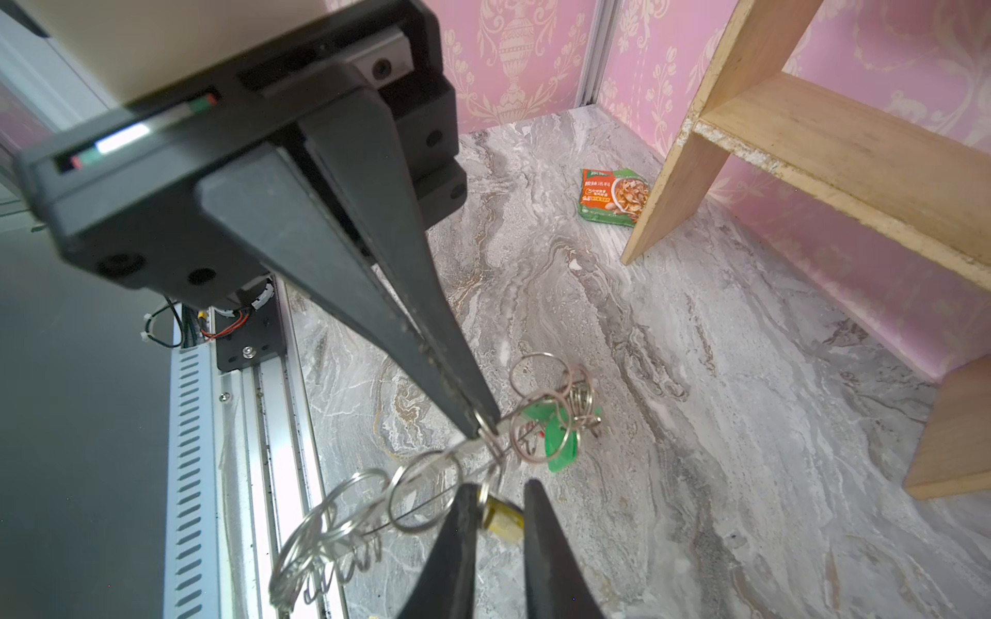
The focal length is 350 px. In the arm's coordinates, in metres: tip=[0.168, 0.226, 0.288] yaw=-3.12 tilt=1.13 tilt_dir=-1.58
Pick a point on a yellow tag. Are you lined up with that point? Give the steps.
Yellow tag: at (501, 517)
Spot straight below the gripper: (472, 564)
Offset right in the picture ≈ 0.002 m
Offset up in the picture ≈ -0.005 m (as if seen from straight overhead; perspective puts the point's pixel above the landing spot)
Picture right, in the arm's axes = (cos(yaw), sin(yaw)) = (cos(-3.12), sin(-3.12)) = (-1.000, -0.022)
Picture up, in the arm's axes = (-sin(yaw), cos(yaw)) = (0.022, -1.000)
Move = offset right × picture right + offset up × picture up = 0.002 × (-1.000, -0.022) + (-0.005) × (0.022, -1.000) = (-0.002, 0.005) m
Target = tip + move = (0.168, 0.226) + (-0.002, 0.005) = (0.166, 0.231) m
Distance to move = √((-0.002)² + 0.005²) = 0.005 m
Lined up (within 0.02 m)? 0.005 < 0.02, so yes
